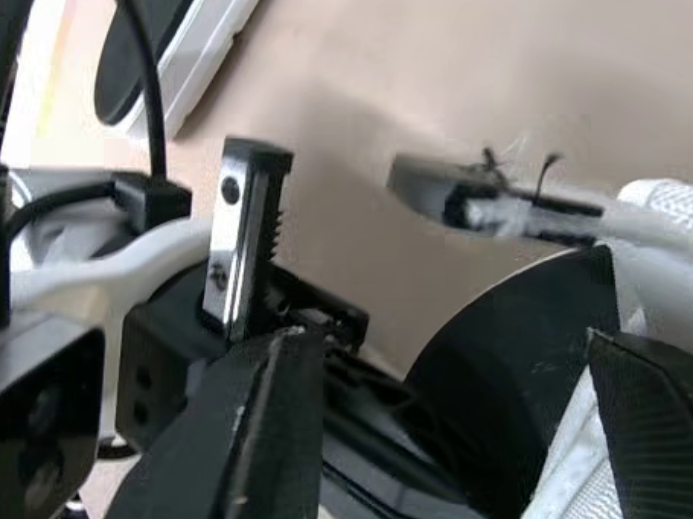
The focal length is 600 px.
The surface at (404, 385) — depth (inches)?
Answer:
5.0
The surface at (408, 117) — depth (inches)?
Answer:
7.8
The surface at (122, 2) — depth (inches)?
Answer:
6.8
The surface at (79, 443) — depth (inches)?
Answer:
5.3
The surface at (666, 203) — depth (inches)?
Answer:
3.7
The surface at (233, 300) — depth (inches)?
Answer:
5.5
